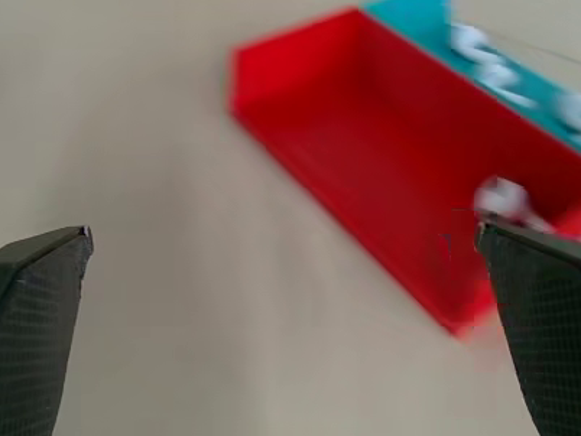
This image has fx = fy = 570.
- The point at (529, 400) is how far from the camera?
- It's roughly 0.087 m from the lens.
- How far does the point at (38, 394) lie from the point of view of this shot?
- It's 0.074 m away.
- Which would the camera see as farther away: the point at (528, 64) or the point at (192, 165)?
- The point at (528, 64) is more distant.
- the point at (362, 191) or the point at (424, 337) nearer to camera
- It looks like the point at (424, 337) is nearer.
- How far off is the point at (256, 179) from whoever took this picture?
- 0.260 m.
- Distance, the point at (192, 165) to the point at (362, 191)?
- They're about 0.079 m apart.
